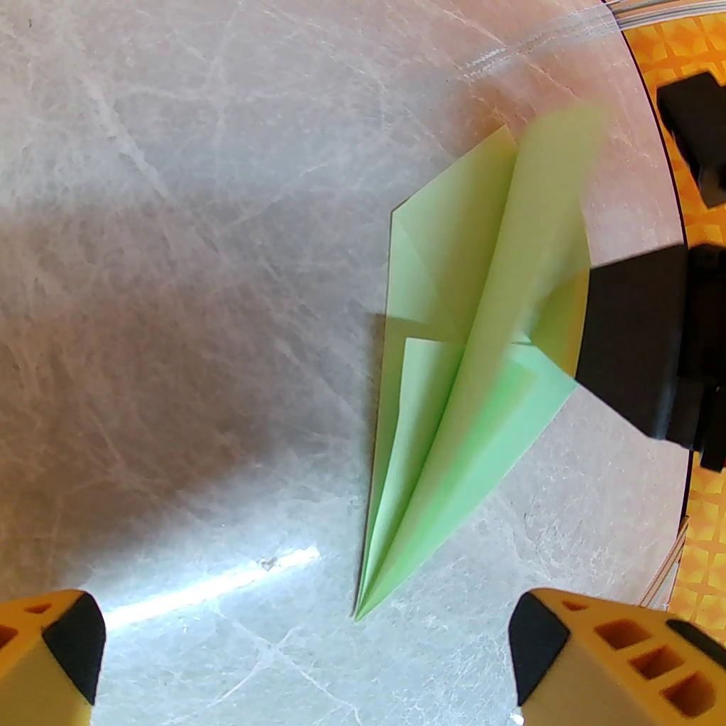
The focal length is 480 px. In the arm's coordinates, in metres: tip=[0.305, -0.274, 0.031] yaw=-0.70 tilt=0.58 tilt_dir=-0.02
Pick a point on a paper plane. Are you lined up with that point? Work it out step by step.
Paper plane: at (452, 404)
Where the gripper would land: (209, 539)
Error right in the picture ≈ 0.088 m
Error up in the picture ≈ 0.030 m
Picture right, in the arm's axes = (cos(yaw), sin(yaw)) = (cos(-0.70), sin(-0.70)) = (0.765, -0.644)
Picture up, in the arm's axes = (-sin(yaw), cos(yaw)) = (0.644, 0.765)
Move = error right × picture right + error up × picture up = 0.088 × (0.765, -0.644) + 0.030 × (0.644, 0.765) = (0.087, -0.034) m
Target = tip + move = (0.305, -0.274) + (0.087, -0.034) = (0.392, -0.308) m
Length of the move = √(0.087² + (-0.034)²) = 0.093 m
Lined up (within 0.02 m)? 0.093 ≥ 0.02, so no
